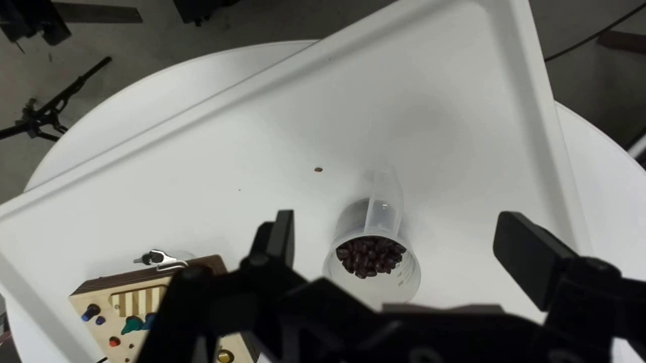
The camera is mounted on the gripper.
**Question:** What's the z-distance of the loose bean seen at (318,170) from the camera (m)?
**Answer:** 0.389 meters

**Question:** How far back from the lens is pixel (136,241) (m)?
**Answer:** 0.447 meters

**Question:** What is the depth value of the tray seen at (242,161) (m)?
**Answer:** 0.392 meters

**Question:** The loose bean seen at (318,170) from the tray seen at (242,161), distance (m)?
**Answer:** 0.081 meters

**Question:** Taking pixel (513,256) as the closer one, how much farther is pixel (180,222) (m)?
**Answer:** 0.286 meters

